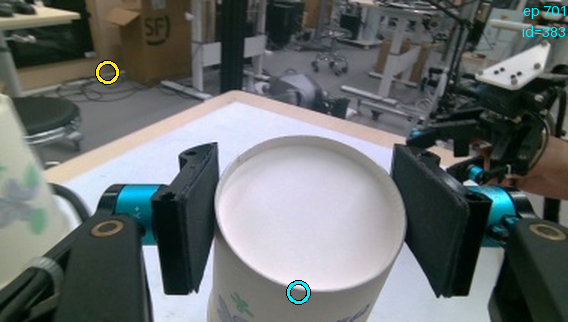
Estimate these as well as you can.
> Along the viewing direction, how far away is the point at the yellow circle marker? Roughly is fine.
Around 2.7 m.
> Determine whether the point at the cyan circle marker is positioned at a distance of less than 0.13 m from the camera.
Yes.
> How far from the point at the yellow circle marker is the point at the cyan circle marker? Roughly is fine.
My estimate is 3.1 m.
